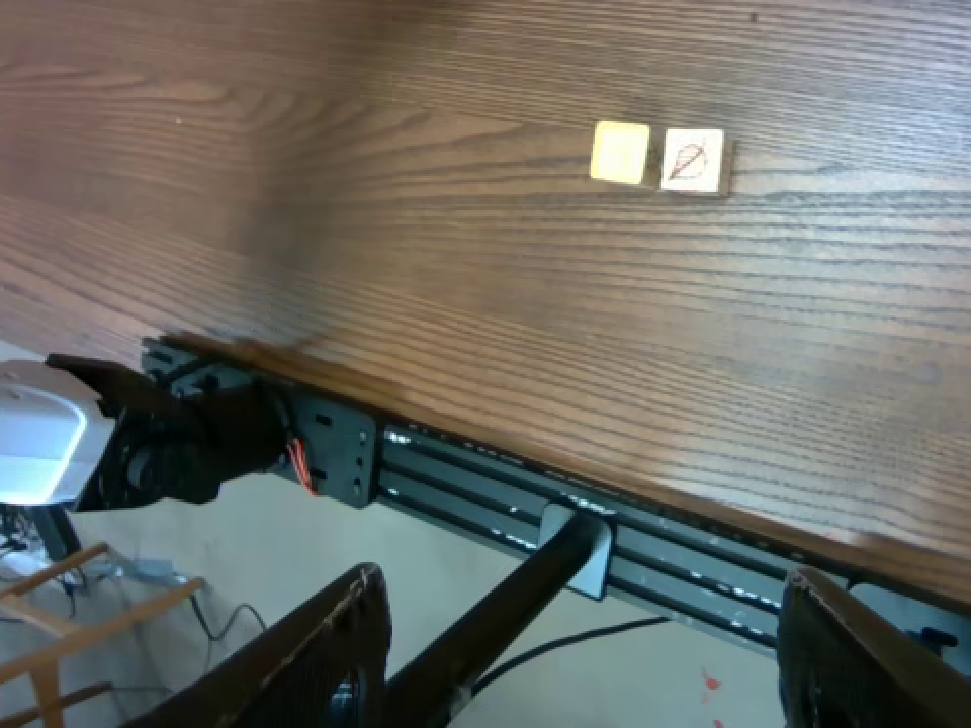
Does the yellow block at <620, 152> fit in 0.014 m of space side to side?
no

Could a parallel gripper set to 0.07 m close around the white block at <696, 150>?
yes

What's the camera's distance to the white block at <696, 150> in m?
Looks like 0.330 m.

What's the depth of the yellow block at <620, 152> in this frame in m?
Somewhere near 0.346 m.

